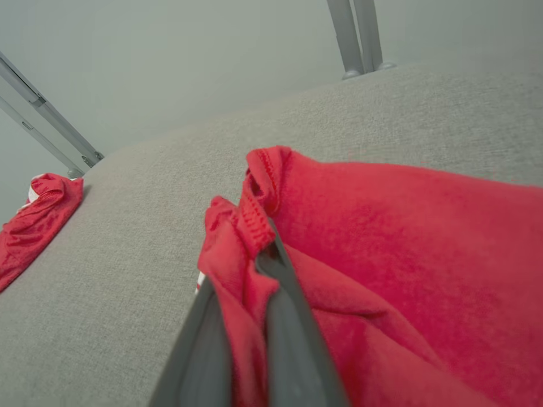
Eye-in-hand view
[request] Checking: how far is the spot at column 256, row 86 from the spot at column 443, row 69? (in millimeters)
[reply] about 500 millimeters
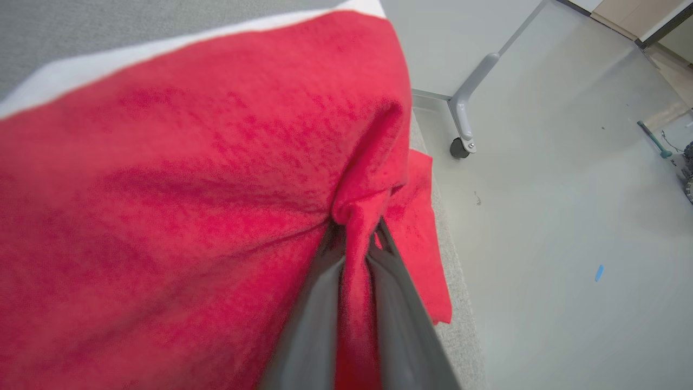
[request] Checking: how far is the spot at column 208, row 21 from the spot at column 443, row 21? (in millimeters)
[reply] about 589 millimeters
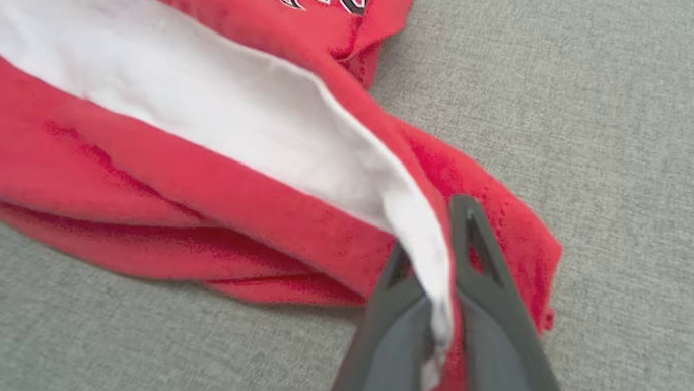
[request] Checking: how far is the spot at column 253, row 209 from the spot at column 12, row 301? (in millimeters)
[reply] about 86 millimeters
